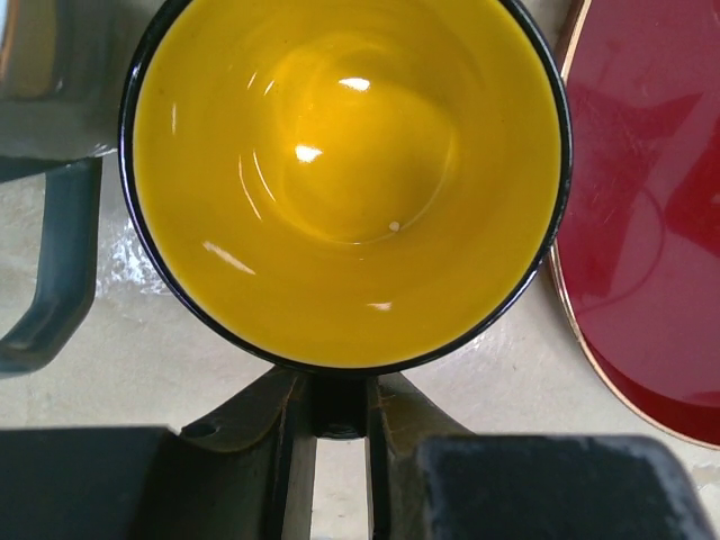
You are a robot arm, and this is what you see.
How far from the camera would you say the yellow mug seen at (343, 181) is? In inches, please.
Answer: about 5.9in
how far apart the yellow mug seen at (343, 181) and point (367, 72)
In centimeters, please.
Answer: about 3.6cm
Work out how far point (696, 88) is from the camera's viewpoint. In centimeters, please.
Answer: about 17.9cm
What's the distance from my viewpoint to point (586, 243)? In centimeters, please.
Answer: about 19.3cm
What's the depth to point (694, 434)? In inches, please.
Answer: about 8.1in
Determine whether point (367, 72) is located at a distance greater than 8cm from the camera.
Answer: yep
